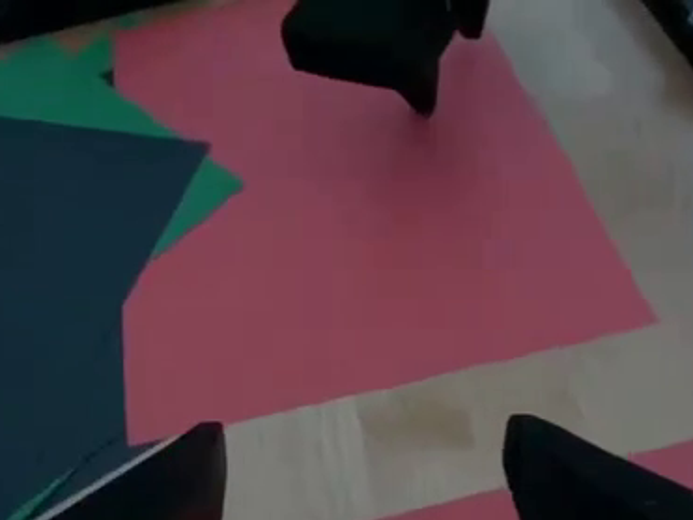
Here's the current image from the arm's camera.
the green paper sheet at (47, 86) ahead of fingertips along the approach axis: 0.331m
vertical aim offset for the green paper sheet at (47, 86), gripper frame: up: 0.072m
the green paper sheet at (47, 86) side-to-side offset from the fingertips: left: 0.179m
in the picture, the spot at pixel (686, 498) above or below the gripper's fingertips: below
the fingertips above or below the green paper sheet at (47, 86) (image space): below
